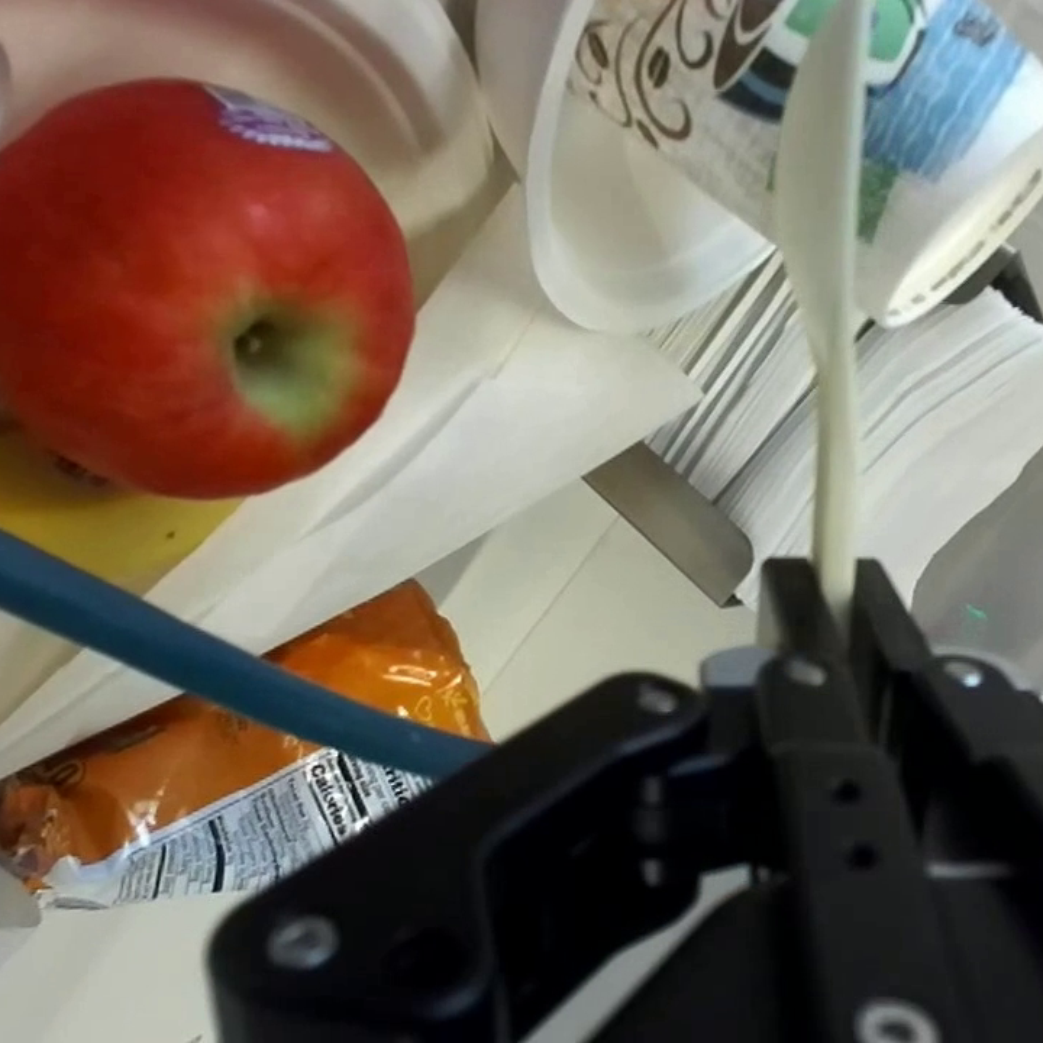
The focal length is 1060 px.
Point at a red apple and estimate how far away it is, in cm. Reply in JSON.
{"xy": [187, 290], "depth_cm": 16.4}
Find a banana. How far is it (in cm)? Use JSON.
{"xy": [42, 507], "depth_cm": 21.2}
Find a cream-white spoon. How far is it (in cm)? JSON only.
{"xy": [835, 361], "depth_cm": 15.1}
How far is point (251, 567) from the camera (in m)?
0.259
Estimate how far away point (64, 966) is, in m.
0.443
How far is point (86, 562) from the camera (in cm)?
22.4
